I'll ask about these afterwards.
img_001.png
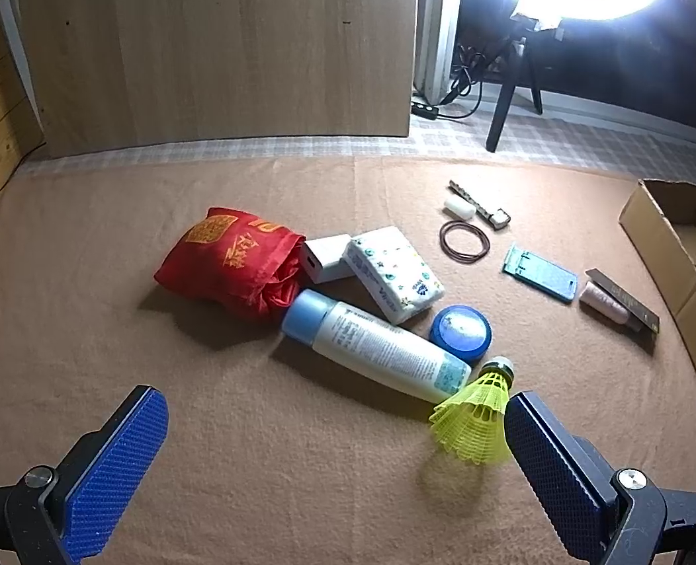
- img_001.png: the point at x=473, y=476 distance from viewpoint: 25.4 cm
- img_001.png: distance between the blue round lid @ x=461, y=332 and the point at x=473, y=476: 11.4 cm
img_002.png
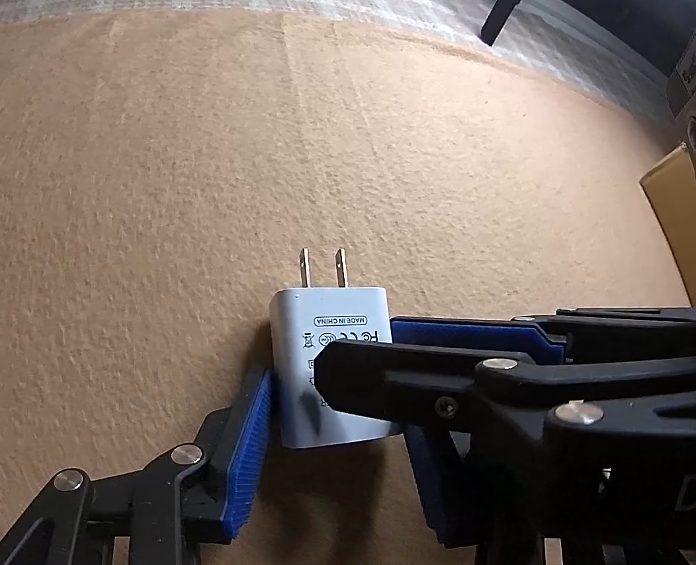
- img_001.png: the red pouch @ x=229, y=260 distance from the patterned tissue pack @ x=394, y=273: 13.0 cm
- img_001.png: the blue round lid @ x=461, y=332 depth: 31.5 cm
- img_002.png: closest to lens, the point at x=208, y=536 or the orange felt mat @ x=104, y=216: The point at x=208, y=536
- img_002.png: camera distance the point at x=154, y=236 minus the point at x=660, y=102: -38.7 cm
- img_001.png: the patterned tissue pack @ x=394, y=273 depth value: 31.4 cm
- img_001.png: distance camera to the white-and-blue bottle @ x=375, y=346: 29.0 cm
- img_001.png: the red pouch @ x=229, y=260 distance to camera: 31.2 cm
